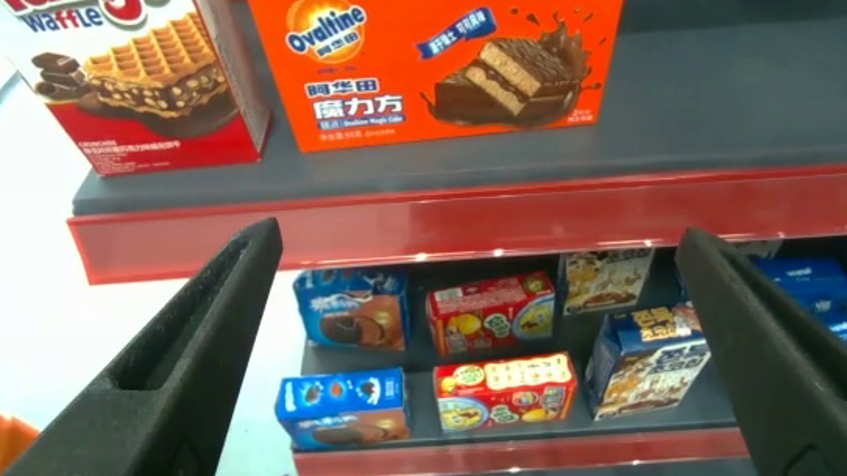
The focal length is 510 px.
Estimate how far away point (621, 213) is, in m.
0.265
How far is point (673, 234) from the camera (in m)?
0.274
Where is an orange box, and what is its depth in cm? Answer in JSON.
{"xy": [409, 61], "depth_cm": 24.4}
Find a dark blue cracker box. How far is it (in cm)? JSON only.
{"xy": [339, 411], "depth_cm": 50.0}
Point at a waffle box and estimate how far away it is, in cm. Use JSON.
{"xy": [128, 52], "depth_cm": 22.5}
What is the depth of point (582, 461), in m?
0.568
